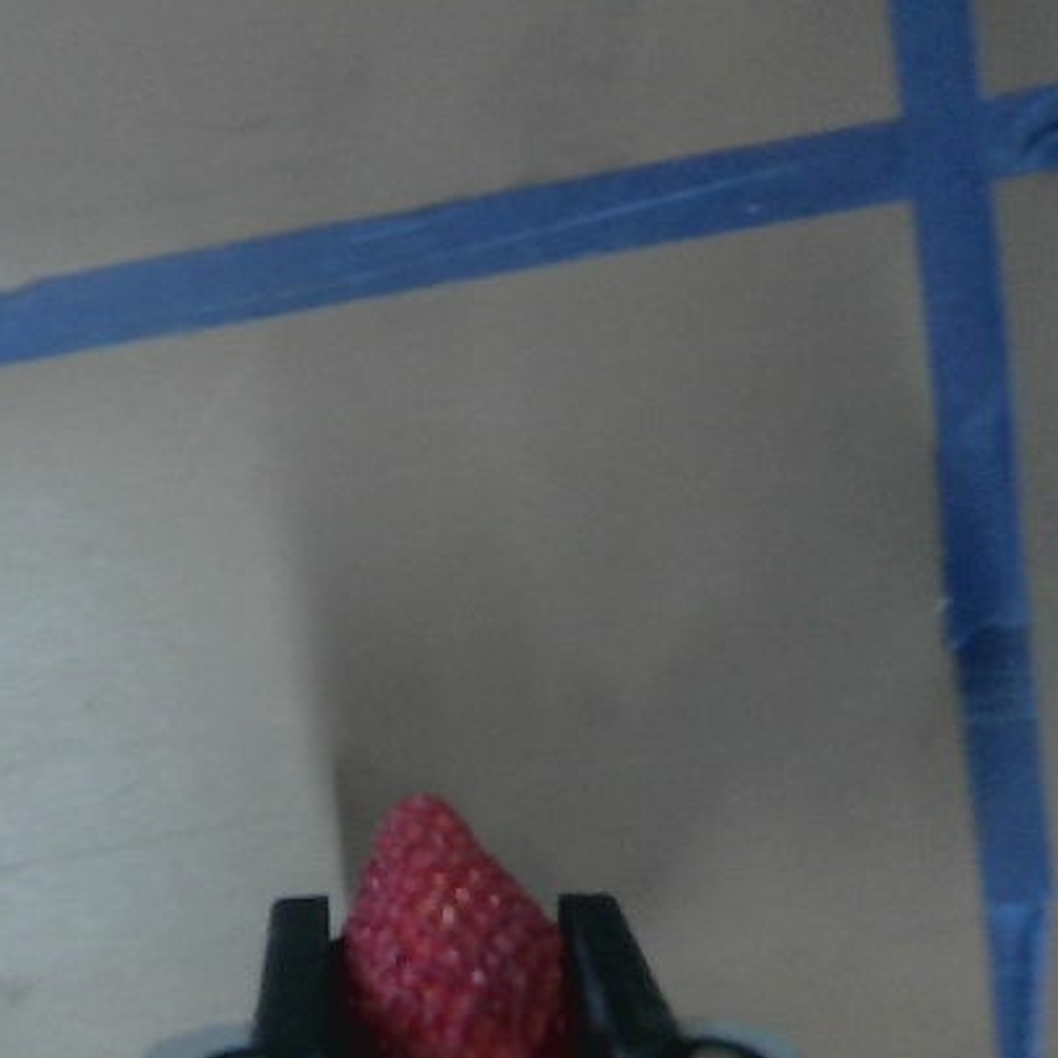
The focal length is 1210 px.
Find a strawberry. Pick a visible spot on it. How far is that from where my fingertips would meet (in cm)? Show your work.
Where the fingertips would meet: at (445, 973), depth ≈ 16.0 cm
Strawberry: at (449, 949), depth ≈ 13.9 cm
Ahead = object depth − fingertip depth = 13.9 − 16.0 = -2.1 cm
Right of the fingertips ≈ -0.1 cm
Down from the fingertips ≈ -1.0 cm
Straight-line distance = √(ahead² + right² + down²) = √((-2.1)² + (-0.1)² + (-1.0)²) = 2.3 cm
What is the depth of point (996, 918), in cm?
16.9
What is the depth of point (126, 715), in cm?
16.7
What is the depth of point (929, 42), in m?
0.15
